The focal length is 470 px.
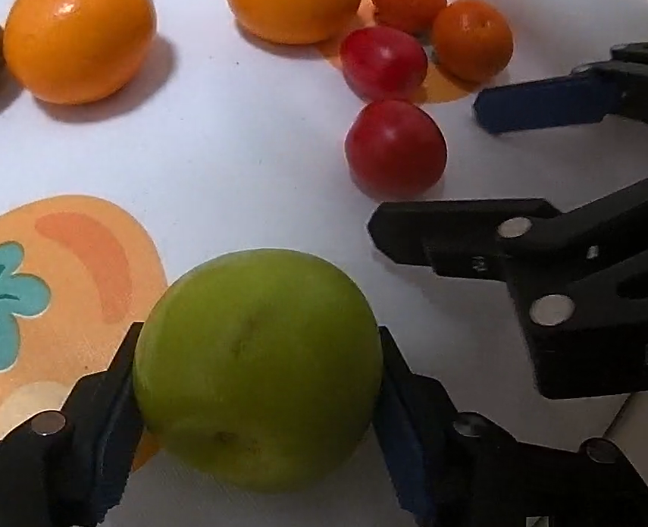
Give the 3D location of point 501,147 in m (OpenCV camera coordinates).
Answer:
(0.072, -0.045, 0.174)

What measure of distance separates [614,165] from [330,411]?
0.177 metres

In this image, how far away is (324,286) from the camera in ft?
0.293

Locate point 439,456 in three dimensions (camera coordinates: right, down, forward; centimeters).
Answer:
(2.1, 3.4, 7.7)

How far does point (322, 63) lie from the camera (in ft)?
0.595

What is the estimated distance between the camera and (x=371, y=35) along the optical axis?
161mm

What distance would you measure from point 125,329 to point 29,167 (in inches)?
2.92

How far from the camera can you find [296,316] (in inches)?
3.21

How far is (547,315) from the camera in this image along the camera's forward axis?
0.071 m

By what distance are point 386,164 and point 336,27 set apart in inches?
2.97

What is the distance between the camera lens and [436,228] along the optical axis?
113 millimetres

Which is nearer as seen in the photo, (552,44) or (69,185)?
(69,185)

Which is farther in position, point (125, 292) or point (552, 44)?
point (552, 44)

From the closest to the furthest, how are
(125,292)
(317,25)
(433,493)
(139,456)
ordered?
(433,493) < (139,456) < (125,292) < (317,25)

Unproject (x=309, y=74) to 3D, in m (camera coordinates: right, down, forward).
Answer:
(-0.005, -0.076, 0.178)

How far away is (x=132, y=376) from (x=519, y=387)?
108mm

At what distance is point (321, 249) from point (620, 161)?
0.490ft

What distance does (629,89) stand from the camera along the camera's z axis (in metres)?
0.123

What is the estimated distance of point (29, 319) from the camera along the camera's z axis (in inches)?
4.61

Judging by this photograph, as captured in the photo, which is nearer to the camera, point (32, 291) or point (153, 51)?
point (32, 291)

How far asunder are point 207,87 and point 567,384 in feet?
0.517

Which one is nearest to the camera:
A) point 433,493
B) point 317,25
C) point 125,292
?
point 433,493

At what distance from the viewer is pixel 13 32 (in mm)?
120
